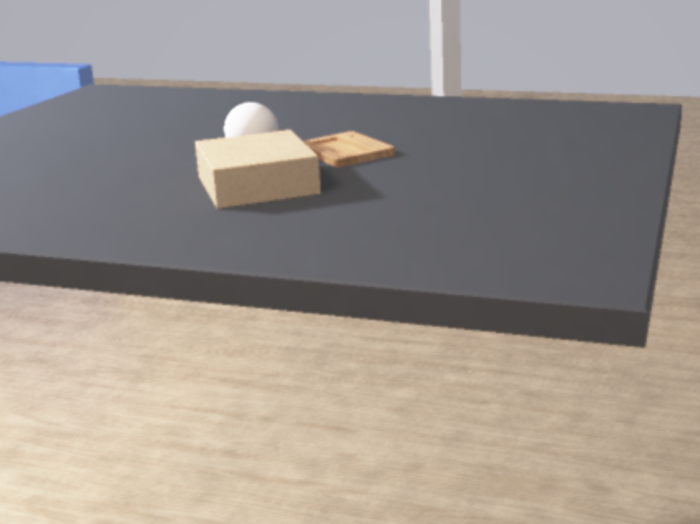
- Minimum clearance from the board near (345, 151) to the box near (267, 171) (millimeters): 30
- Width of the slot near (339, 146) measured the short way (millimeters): 35
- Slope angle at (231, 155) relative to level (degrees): 0
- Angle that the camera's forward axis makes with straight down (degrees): 68
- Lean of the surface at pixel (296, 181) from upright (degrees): 0
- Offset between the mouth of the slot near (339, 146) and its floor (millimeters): 4
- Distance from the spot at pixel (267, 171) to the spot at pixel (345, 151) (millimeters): 157
